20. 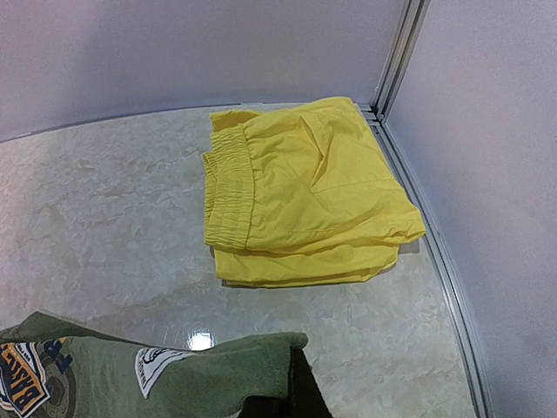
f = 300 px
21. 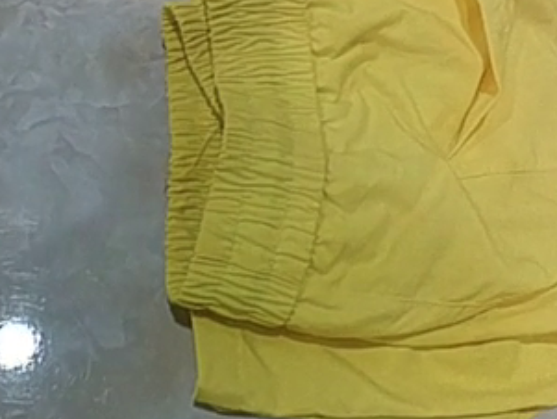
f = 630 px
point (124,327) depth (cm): 27.1
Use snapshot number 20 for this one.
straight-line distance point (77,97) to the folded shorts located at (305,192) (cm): 47.7
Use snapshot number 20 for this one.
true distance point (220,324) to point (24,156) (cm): 50.8
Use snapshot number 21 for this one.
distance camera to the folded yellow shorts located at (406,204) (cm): 27.7
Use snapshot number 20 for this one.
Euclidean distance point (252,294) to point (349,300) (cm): 11.5
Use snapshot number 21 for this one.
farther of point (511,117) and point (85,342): point (511,117)
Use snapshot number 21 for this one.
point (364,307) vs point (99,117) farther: point (99,117)
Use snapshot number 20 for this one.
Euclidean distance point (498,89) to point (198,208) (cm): 43.0
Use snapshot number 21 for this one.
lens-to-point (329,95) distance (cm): 29.6
